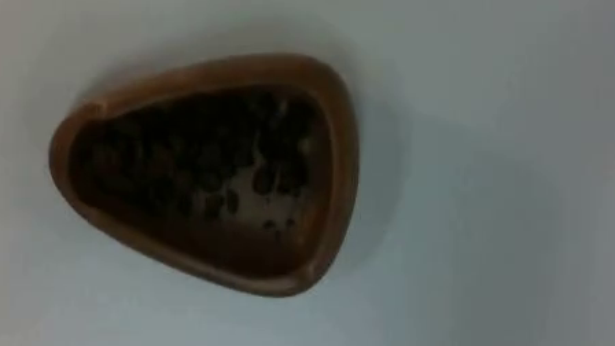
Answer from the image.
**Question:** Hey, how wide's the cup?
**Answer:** 9.4 cm.

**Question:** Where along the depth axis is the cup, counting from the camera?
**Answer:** 25.6 cm.

